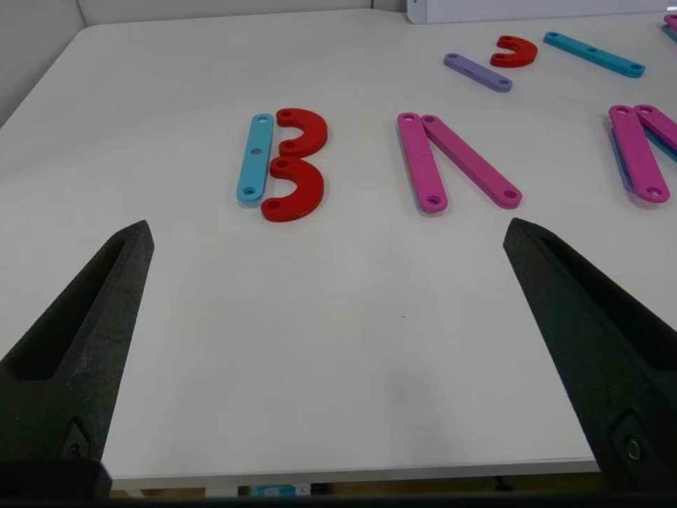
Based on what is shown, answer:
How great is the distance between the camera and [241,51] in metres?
0.52

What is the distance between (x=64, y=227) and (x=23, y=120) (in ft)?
0.63

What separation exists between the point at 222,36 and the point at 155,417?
49.3 centimetres

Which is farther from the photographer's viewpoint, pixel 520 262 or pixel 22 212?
pixel 22 212

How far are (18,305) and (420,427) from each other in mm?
253

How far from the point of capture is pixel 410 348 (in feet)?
0.84

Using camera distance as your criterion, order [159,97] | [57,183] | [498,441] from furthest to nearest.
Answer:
1. [159,97]
2. [57,183]
3. [498,441]

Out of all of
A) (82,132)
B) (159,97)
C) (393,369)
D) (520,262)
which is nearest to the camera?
(520,262)

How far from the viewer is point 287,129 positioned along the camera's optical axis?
0.41m

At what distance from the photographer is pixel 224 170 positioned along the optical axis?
1.200 feet

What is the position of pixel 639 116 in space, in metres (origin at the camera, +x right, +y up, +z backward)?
(0.248, 0.113, -0.395)

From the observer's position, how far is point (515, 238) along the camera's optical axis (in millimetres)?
119

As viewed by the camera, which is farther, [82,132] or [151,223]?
[82,132]

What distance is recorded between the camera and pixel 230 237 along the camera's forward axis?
314mm

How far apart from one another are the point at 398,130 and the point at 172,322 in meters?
0.25

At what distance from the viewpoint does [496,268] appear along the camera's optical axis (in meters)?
0.30

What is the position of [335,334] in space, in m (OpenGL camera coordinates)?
(-0.002, -0.046, -0.262)

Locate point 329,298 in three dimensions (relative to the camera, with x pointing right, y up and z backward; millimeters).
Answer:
(-6, -27, -280)

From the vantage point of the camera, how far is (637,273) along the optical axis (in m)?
0.29

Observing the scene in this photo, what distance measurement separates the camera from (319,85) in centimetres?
46.0

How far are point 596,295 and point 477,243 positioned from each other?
217mm

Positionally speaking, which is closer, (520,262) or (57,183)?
(520,262)

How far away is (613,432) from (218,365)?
201mm
